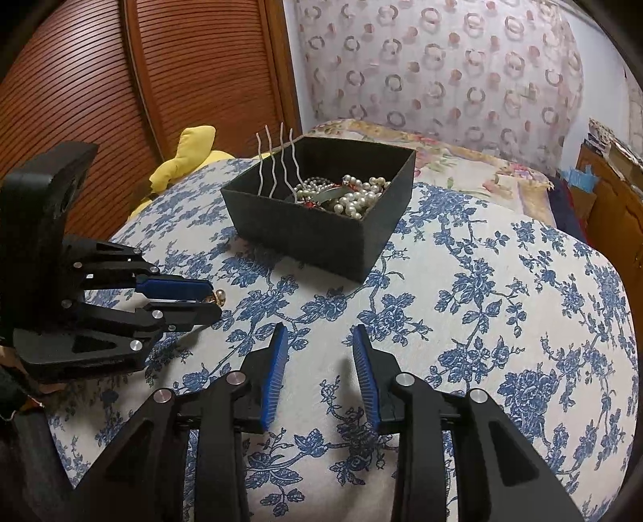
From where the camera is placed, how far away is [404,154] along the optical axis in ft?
0.672

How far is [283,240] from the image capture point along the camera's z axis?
189 millimetres

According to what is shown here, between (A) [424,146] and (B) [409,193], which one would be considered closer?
(B) [409,193]

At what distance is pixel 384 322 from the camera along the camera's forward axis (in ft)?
0.502

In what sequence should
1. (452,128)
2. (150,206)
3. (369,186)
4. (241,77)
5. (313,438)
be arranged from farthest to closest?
(452,128) > (241,77) > (150,206) > (369,186) > (313,438)

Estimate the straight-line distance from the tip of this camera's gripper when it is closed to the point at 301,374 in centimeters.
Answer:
2.8

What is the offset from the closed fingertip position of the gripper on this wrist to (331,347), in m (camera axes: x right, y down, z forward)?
(0.006, 0.010, 0.017)

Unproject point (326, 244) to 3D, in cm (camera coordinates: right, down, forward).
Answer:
(0.4, -1.8, 16.4)

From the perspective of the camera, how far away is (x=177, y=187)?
1.191ft

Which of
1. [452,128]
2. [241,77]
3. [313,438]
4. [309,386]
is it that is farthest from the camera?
[452,128]

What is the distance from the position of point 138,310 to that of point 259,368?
9.8cm

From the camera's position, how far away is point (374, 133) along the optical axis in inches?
45.90

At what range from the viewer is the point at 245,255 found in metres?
0.213

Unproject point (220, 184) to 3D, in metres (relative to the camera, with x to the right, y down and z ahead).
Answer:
(-0.148, -0.129, 0.332)

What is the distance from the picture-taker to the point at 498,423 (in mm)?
51

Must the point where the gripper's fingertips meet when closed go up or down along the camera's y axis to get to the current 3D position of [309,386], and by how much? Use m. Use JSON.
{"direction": "down", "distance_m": 0.029}

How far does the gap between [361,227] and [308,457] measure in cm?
13.0

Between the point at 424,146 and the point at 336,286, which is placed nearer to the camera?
the point at 336,286

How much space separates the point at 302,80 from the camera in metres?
1.738

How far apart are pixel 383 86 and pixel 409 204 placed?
1940 millimetres

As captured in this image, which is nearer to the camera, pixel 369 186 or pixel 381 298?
pixel 381 298

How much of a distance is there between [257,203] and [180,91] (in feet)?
2.967

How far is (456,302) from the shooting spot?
154 millimetres

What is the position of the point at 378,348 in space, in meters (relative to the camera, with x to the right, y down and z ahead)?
(0.035, 0.046, 0.141)

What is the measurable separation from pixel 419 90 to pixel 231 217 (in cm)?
197.9

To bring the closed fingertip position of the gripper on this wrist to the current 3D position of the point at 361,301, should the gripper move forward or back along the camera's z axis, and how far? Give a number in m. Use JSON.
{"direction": "forward", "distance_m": 0.037}

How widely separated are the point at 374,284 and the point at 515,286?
0.389 ft
